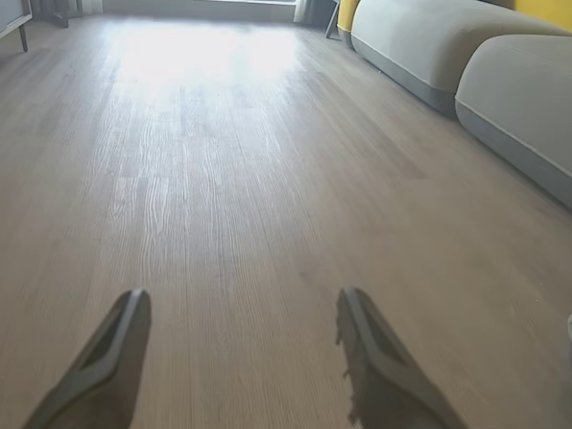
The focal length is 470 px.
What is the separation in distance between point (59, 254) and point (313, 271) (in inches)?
20.87

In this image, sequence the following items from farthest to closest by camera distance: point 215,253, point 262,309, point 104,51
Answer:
point 104,51 → point 215,253 → point 262,309

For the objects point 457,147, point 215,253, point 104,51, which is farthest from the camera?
point 104,51

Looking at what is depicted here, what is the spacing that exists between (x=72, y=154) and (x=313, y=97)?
3.410 feet

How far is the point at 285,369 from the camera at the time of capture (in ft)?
2.432

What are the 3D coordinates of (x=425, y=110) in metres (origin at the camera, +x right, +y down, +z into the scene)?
(0.562, -0.419, 1.976)

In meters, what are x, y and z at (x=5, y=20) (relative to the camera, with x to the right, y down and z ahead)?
(-1.155, -0.799, 1.895)

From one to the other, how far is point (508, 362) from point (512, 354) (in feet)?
0.072

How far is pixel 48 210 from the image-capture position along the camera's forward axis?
3.564ft

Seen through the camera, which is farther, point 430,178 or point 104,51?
point 104,51

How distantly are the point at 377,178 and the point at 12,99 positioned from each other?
1360mm

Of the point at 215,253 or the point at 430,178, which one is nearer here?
the point at 215,253

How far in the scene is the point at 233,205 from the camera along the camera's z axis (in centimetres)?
117.9

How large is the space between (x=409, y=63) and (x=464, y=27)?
312mm

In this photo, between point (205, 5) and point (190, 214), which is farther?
point (205, 5)

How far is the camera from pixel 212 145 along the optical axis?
59.17 inches

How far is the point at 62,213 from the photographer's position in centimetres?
108.4

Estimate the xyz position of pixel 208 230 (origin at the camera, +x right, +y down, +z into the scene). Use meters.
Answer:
(-0.180, 0.038, 1.074)

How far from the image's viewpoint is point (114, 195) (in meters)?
1.178

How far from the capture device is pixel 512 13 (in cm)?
194.4

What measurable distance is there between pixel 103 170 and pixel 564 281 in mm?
1165

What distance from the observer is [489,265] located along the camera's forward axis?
1.057 metres

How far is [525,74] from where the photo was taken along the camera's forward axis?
142.9 centimetres
